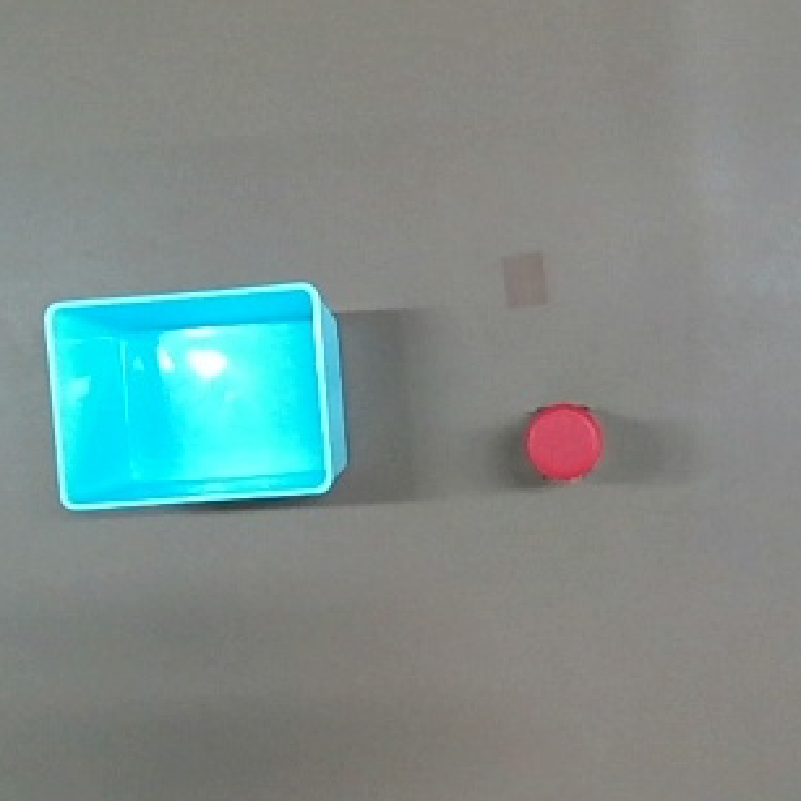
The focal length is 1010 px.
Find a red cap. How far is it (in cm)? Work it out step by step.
Position in the image: (562, 437)
Endpoints: (525, 443), (601, 443)
Size in pixels = 601 - 525 = 76 px
Actual size ≈ 3.8 cm
Depth = focal length · actual size / size in pixels = 1010 · 3.8 / 76 = 50.5 cm
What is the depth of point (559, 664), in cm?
59.0
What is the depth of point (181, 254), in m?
0.588
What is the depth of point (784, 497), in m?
0.583
